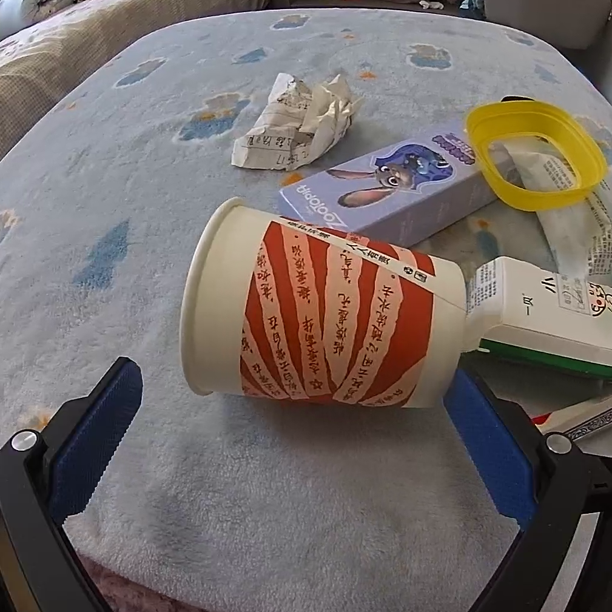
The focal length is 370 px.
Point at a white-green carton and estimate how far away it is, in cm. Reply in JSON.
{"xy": [527, 314], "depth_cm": 12.3}
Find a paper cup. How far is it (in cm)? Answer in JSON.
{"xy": [291, 312], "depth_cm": 10.1}
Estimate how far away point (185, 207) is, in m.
0.221
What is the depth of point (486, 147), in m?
0.171
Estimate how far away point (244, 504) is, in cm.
11.7
